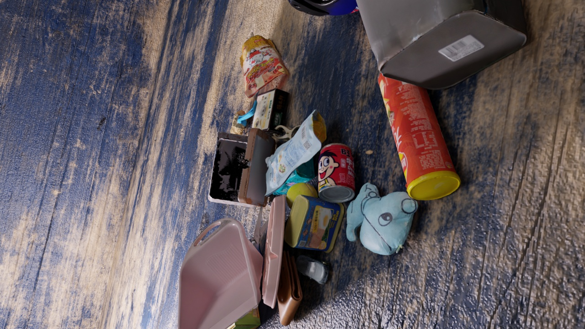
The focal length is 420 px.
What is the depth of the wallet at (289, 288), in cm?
84.0
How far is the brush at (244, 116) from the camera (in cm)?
116.7
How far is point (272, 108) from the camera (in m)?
1.056
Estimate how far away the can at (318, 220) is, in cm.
79.4
